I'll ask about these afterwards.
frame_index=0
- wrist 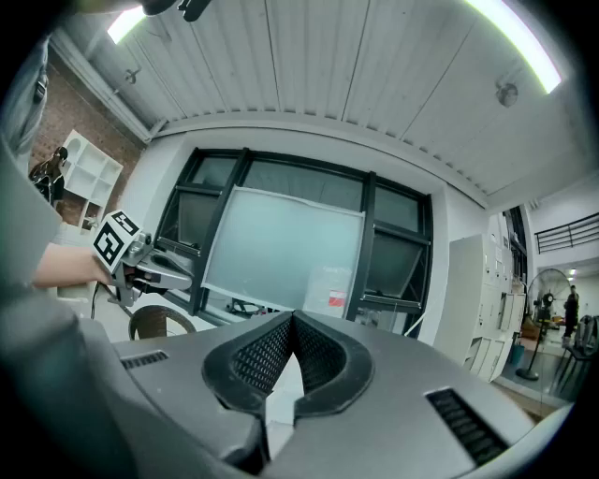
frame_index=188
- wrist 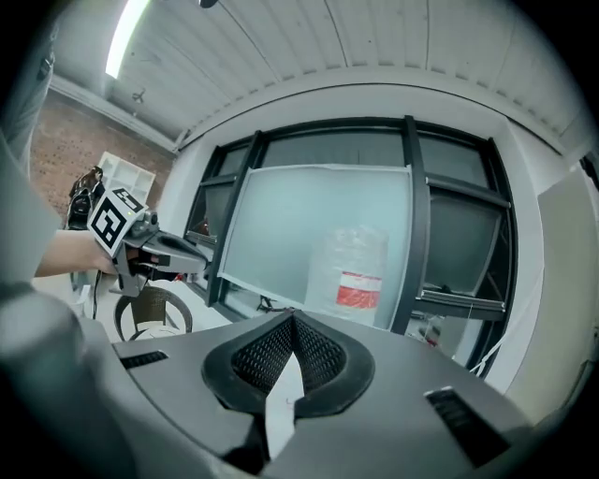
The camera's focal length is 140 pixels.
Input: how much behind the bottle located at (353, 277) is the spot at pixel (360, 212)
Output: about 0.59 meters
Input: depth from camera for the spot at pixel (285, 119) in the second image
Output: about 1.29 meters
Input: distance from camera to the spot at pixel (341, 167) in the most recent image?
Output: about 1.09 meters
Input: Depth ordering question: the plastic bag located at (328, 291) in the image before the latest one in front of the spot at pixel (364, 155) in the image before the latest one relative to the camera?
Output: yes
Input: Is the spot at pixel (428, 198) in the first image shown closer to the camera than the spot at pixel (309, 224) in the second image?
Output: no
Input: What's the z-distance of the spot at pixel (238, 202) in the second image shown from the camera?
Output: about 1.46 meters
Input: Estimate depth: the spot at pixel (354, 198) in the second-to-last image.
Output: about 1.66 meters
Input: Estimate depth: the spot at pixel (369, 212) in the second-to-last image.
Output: about 1.45 meters
